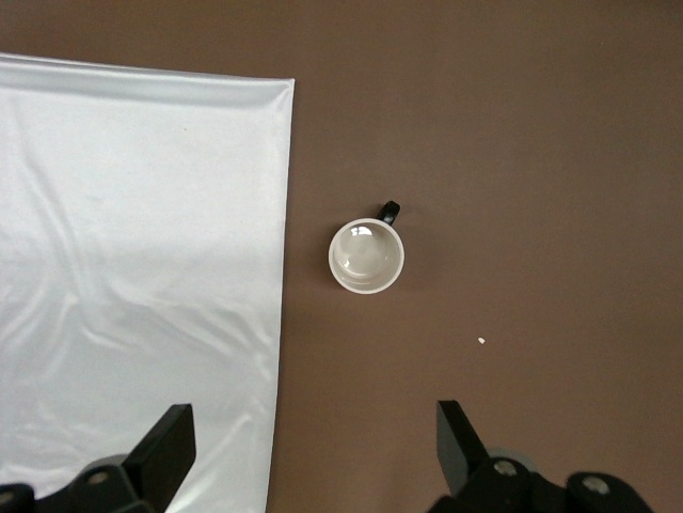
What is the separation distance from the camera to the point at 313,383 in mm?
626

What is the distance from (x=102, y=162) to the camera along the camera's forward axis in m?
0.577

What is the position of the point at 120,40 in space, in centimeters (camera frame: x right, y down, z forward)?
(-30.8, -30.0, 56.3)

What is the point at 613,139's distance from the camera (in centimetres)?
59.2

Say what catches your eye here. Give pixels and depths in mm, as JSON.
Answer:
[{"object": "mug", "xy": [366, 255], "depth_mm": 603}, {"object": "white crumb", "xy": [481, 341], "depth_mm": 622}, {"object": "cloth", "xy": [128, 268], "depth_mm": 595}]

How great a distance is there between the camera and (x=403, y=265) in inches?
23.97

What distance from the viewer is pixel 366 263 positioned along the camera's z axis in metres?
0.605

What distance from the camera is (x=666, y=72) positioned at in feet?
1.913

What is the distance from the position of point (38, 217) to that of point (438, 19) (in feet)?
2.058

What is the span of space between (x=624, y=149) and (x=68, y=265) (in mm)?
823

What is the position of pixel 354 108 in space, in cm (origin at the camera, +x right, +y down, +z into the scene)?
(1.5, -21.1, 58.2)

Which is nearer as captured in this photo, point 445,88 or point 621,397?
point 445,88

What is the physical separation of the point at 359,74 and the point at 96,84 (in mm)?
364

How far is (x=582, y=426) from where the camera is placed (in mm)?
640

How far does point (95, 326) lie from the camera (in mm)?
603

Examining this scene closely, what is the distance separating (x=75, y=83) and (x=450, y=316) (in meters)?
0.626

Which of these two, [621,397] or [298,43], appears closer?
[298,43]
